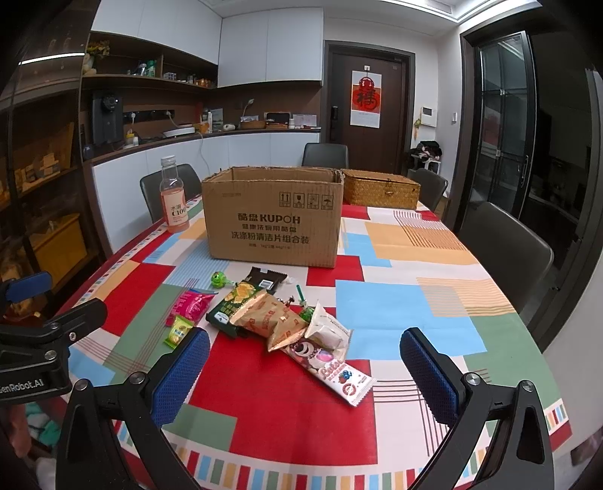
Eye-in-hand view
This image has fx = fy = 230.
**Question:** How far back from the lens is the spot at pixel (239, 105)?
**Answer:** around 6.6 feet

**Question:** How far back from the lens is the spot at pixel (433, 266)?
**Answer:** around 1.4 feet

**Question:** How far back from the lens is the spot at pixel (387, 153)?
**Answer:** around 7.7 feet

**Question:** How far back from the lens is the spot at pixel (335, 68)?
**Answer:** around 6.2 feet

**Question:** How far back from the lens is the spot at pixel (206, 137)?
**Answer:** around 5.2 feet

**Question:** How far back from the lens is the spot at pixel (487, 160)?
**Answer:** around 4.2 feet

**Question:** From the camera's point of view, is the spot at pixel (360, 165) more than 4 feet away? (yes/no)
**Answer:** yes

